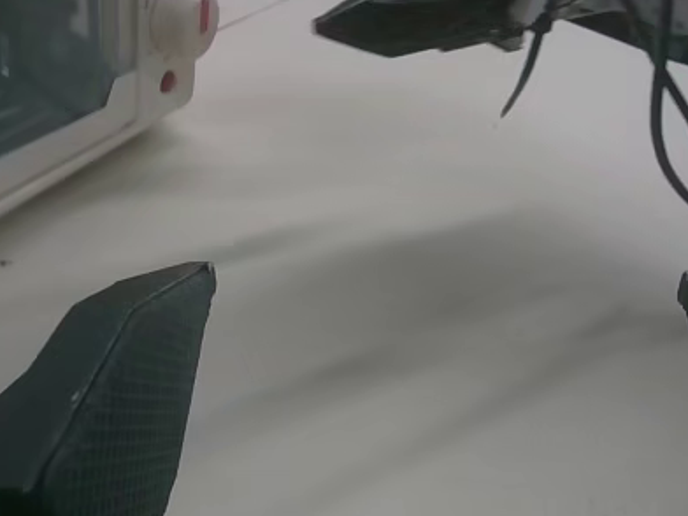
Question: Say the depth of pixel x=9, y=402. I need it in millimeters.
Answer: It's 66 millimeters away.

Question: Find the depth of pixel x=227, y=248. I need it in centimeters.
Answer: Pixel x=227, y=248 sits about 34.9 centimeters away.

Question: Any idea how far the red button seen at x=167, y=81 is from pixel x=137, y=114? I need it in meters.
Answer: About 0.028 meters, straight-line.

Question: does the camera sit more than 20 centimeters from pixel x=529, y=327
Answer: yep

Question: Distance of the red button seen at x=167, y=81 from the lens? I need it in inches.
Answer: 15.0 inches.

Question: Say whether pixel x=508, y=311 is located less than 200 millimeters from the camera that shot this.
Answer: nope

